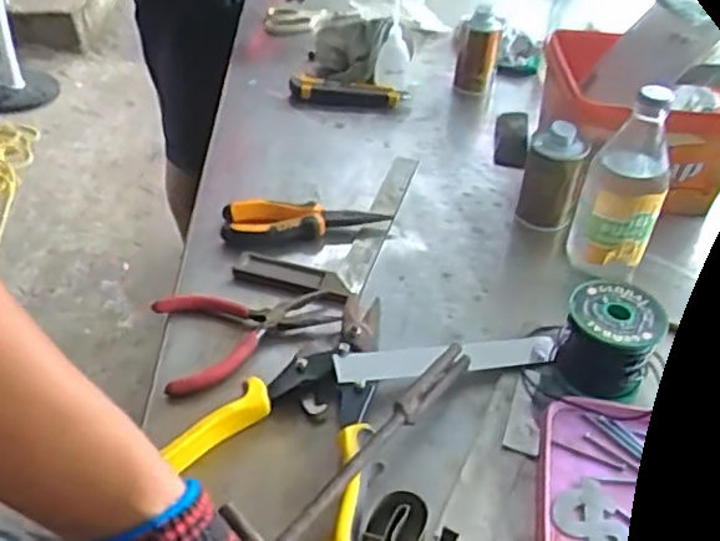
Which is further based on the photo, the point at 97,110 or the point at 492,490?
the point at 97,110

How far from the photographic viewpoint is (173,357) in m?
0.552

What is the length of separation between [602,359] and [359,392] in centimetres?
19.4

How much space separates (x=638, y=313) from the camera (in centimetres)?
53.0

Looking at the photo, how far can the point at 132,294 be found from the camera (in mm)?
1746

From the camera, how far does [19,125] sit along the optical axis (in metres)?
2.186

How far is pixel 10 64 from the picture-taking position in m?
2.360

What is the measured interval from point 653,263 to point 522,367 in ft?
0.692

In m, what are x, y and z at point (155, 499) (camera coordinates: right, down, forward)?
(-0.086, 0.095, 0.298)

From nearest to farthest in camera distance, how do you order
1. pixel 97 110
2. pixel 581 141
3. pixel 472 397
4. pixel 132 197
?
pixel 472 397 → pixel 581 141 → pixel 132 197 → pixel 97 110

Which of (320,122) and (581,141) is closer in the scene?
(581,141)

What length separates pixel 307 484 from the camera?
0.471 meters

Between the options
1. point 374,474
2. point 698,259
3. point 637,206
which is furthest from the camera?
point 698,259

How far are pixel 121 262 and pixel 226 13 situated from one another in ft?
2.774

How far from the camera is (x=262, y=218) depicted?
0.674 m

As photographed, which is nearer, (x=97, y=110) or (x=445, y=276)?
(x=445, y=276)

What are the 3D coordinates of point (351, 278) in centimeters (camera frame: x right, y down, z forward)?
(-0.7, 0.7, 62.7)

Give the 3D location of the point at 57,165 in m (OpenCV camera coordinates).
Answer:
(-0.913, -0.318, 2.155)

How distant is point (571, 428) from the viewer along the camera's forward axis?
515mm

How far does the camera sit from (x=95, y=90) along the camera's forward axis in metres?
2.371

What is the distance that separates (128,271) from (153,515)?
61.22 inches

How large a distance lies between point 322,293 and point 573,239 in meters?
0.252

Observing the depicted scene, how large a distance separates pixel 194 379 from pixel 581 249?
0.369 m
